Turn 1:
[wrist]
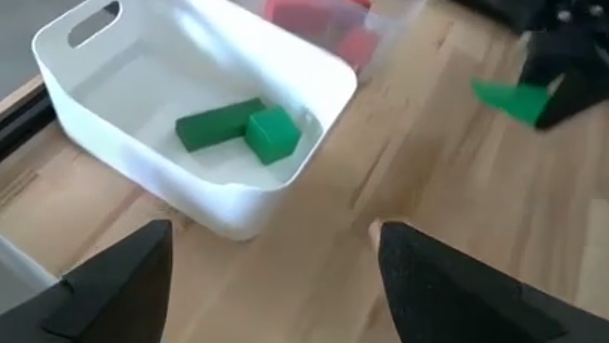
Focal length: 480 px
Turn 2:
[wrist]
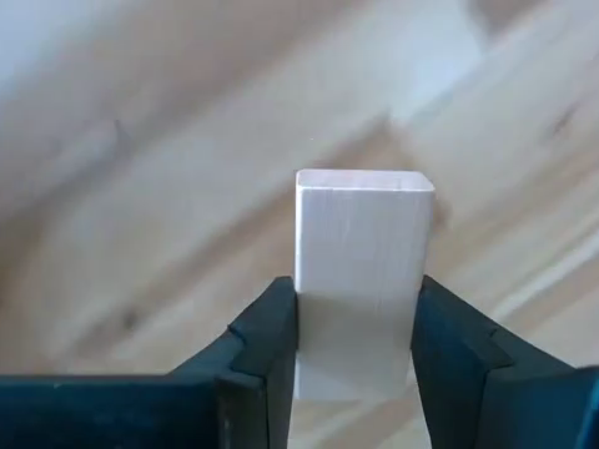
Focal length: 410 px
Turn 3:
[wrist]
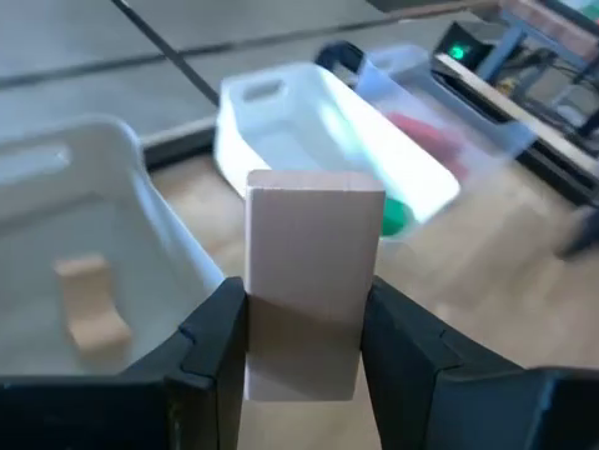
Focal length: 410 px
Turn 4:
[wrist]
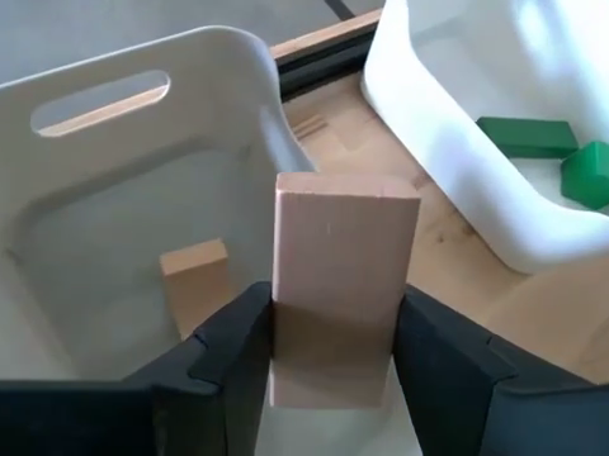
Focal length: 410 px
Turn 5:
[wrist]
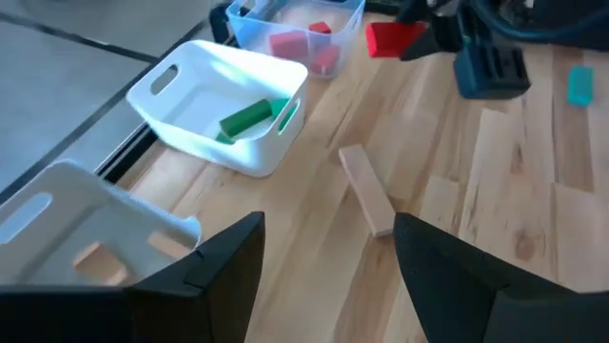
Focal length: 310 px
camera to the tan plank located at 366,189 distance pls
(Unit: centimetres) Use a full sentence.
Looking through the camera, the tan plank located at 366,189 is about 35.6 cm away.

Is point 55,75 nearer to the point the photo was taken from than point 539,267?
no

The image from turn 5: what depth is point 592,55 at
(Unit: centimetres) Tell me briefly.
Point 592,55 is at a depth of 49.0 cm.

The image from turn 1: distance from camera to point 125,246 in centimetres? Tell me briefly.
Point 125,246 sits 8.5 cm from the camera.

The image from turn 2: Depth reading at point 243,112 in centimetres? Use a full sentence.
From where the picture was taken, point 243,112 is about 12.9 cm away.

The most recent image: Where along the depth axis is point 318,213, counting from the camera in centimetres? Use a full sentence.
As far as I can tell, point 318,213 is 35.5 cm from the camera.

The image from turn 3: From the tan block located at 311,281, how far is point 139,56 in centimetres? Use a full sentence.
The actual distance between the tan block located at 311,281 and point 139,56 is close to 220.9 cm.

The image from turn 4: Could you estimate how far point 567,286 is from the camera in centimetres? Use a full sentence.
Seen from the camera, point 567,286 lies at a depth of 26.2 cm.

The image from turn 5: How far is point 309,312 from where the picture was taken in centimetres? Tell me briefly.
From the lens, point 309,312 is about 29.5 cm away.

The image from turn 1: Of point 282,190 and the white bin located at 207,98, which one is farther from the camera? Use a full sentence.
Comparing how far the white bin located at 207,98 and point 282,190 are from the camera, the farther is the white bin located at 207,98.

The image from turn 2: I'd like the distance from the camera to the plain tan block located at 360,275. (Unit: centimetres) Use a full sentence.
The photo places the plain tan block located at 360,275 at a depth of 9.1 cm.

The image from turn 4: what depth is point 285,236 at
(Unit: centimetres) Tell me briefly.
Along the camera's viewing axis, point 285,236 is 8.7 cm out.

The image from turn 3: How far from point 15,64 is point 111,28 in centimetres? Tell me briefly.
The distance separating point 111,28 and point 15,64 is roughly 59.2 cm.

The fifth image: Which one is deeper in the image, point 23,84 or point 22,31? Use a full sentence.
Looking at point 22,31 and point 23,84, the one further back is point 22,31.

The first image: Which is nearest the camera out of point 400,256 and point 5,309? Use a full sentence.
Between point 400,256 and point 5,309, the one closer to the camera is point 400,256.

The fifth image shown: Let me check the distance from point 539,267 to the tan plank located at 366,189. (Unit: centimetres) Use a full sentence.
Taking depth into account, point 539,267 and the tan plank located at 366,189 are 18.8 cm apart.

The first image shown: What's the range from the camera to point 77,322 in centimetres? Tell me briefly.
Point 77,322 has a depth from the camera of 5.8 cm.

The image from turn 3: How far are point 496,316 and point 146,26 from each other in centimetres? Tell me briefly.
The 3D distance between point 496,316 and point 146,26 comes to 236.5 cm.

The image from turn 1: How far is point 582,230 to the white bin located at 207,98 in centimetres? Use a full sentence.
The segment joining point 582,230 and the white bin located at 207,98 has a length of 33.2 cm.

